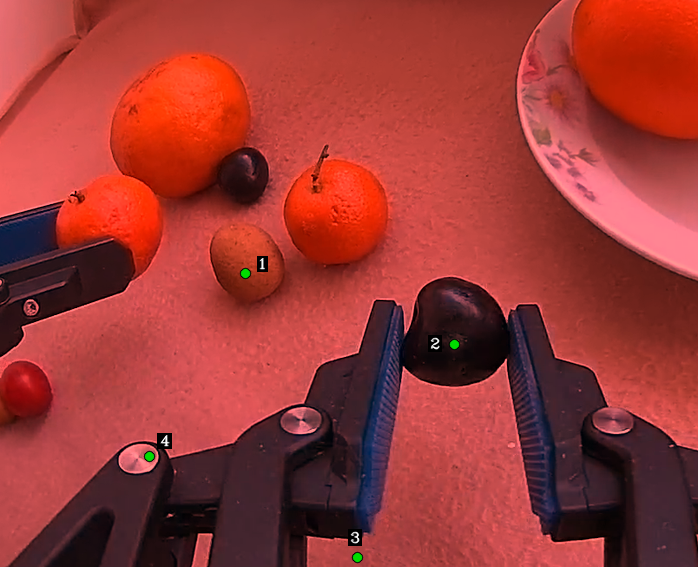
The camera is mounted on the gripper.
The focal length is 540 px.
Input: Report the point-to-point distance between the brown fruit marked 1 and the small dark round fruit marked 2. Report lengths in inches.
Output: 3.8
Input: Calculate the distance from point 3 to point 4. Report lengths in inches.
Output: 3.4
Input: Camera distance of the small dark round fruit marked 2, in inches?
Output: 4.4
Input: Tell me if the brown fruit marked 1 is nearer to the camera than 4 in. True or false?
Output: False
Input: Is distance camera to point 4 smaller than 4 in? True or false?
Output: True
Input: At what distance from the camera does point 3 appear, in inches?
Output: 5.5
